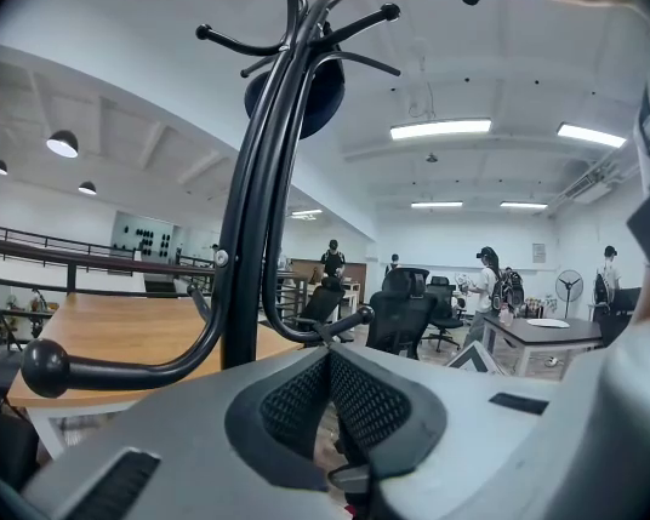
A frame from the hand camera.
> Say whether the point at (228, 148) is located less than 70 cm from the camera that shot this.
no
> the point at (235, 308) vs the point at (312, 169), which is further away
the point at (312, 169)
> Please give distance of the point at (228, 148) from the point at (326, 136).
about 188 cm
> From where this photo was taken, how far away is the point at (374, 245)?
about 514 cm
